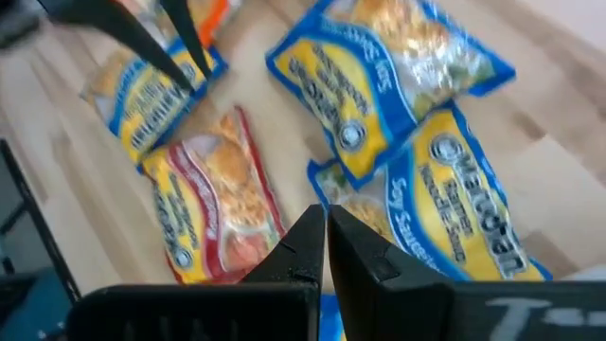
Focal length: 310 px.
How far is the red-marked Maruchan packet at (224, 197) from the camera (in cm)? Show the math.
Real size ~ 10.3 cm
Edges: (160, 220), (267, 182)
Apparent size = sqrt((267 - 160)**2 + (220 - 182)**2) = 114 px
Distance from the camera = focal length * real size / apparent size = 310 * 10.3 / 114 = 28.0 cm
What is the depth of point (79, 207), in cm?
35.8
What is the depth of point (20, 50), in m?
0.410
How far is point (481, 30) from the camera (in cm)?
21.4
